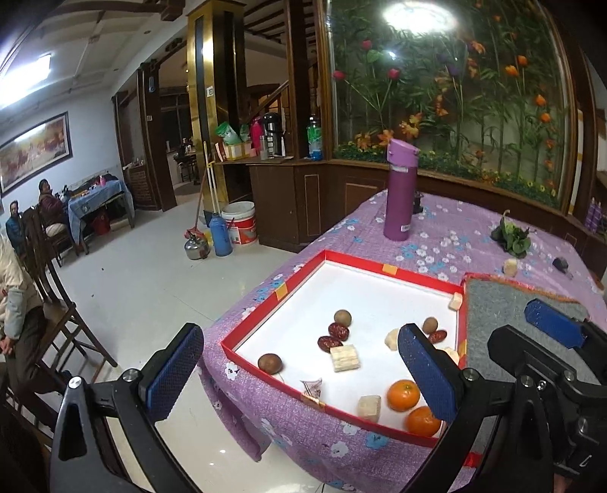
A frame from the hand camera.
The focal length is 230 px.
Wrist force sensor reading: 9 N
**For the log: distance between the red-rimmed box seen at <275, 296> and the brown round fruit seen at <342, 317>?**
approx 10cm

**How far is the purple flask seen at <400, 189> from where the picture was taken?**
It's 45cm away.

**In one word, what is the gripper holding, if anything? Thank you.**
Nothing

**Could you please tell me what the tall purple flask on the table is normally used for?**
Holding drinks

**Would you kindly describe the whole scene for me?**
This is an indoor room with a shiny pale floor, and a table with a patterned cloth stands in the foreground. On it are a shallow tray of small food items, a tall bottle and some green leaves, with robot gripper parts in front. A large decorative panel of flowers is behind the table, and people are seated on the left side of the room.

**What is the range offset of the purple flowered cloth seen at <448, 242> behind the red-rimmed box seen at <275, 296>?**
I'd say 17cm.

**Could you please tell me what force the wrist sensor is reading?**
9 N

